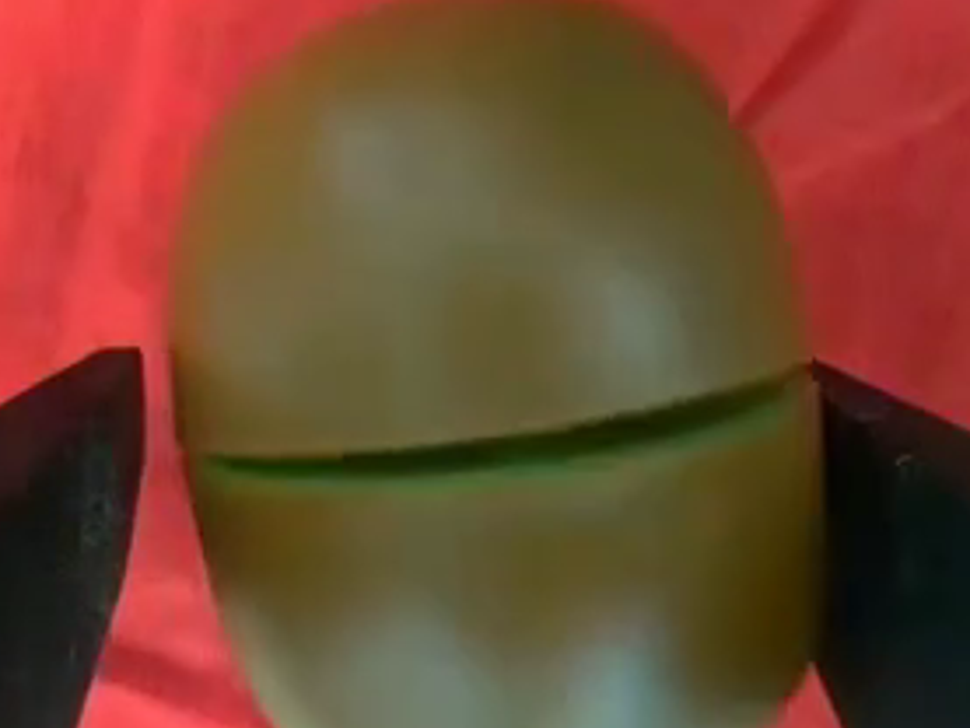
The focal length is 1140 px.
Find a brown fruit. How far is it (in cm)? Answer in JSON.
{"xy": [492, 393], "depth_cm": 8.3}
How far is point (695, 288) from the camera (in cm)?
8.5
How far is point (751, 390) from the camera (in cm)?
8.7
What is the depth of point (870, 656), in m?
0.084
